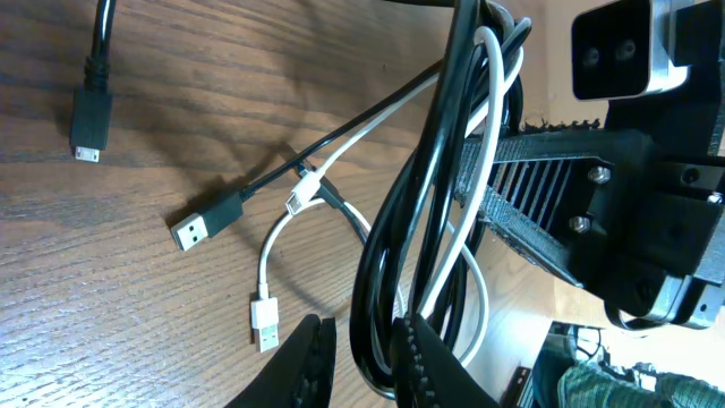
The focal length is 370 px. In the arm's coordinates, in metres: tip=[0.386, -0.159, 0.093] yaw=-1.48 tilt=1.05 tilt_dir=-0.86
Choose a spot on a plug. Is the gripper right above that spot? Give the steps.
Plug: pixel (265, 313)
Where the gripper would land: (163, 292)
Error right in the picture ~ 0.055 m
Error up in the picture ~ -0.017 m
Picture right, in the arm's axes = (cos(yaw), sin(yaw)) = (cos(-1.48), sin(-1.48)) = (0.091, -0.996)
Picture up, in the arm's axes = (-sin(yaw), cos(yaw)) = (0.996, 0.091)
Move = error right * picture right + error up * picture up = 0.055 * (0.091, -0.996) + (-0.017) * (0.996, 0.091) = (-0.012, -0.056) m
New position = tip + move = (0.386, -0.159) + (-0.012, -0.056) = (0.374, -0.215) m
Length of the move = sqrt((-0.012)**2 + (-0.056)**2) = 0.057 m
Lined up (within 0.02 m)? 0.057 >= 0.02, so no
